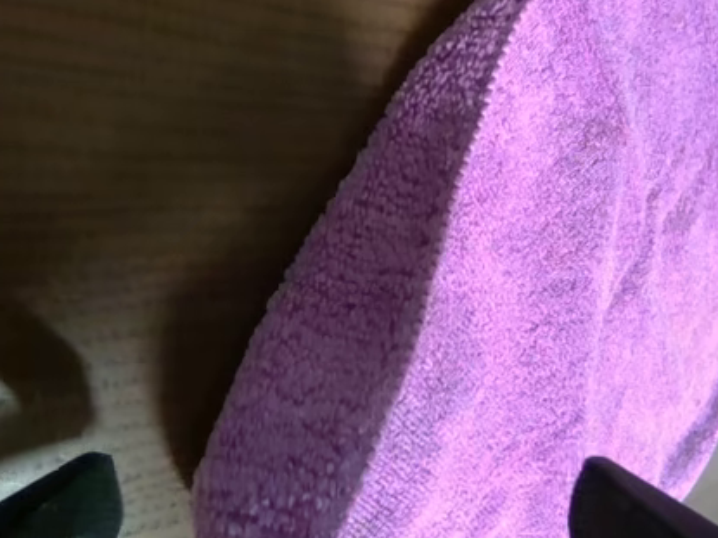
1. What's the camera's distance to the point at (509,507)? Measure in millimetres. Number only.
198
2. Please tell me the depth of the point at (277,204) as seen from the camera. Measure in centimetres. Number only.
12.0
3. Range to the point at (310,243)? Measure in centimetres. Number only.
12.2
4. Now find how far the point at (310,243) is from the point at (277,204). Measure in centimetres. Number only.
1.1
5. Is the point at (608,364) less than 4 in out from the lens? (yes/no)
no
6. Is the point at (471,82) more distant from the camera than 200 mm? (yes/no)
no
